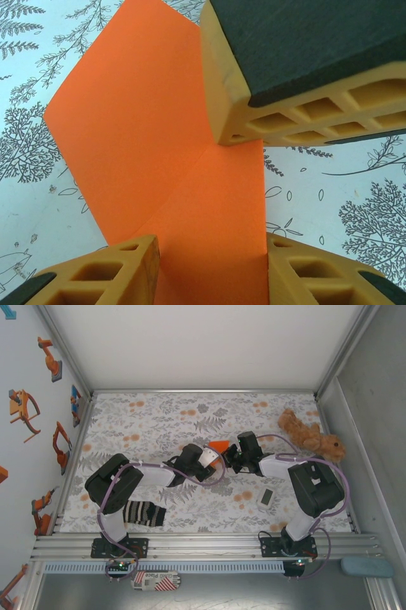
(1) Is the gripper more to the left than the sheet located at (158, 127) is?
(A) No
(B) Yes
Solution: (A)
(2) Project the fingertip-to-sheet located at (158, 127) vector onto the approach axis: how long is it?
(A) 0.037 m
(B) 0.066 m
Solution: (A)
